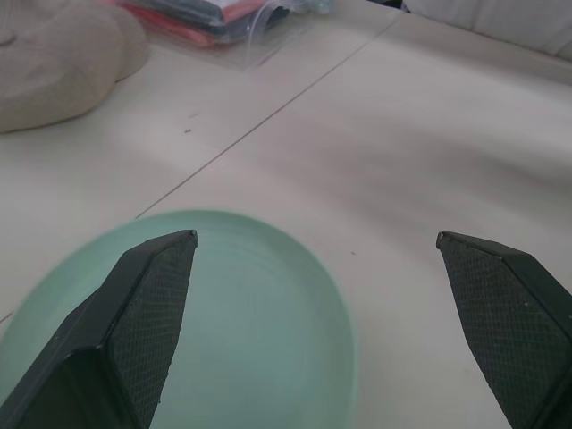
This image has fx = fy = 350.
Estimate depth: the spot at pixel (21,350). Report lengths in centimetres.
It's about 18.7 cm away.

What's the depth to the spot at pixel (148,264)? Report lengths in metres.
The depth is 0.071 m.

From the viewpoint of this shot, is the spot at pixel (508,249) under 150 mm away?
yep

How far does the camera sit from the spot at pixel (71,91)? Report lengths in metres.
The camera is 0.329 m from the spot at pixel (71,91).

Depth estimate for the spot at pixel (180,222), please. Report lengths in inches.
10.2 in or so.

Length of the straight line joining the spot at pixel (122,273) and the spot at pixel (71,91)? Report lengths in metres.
Somewhere around 0.337 m.

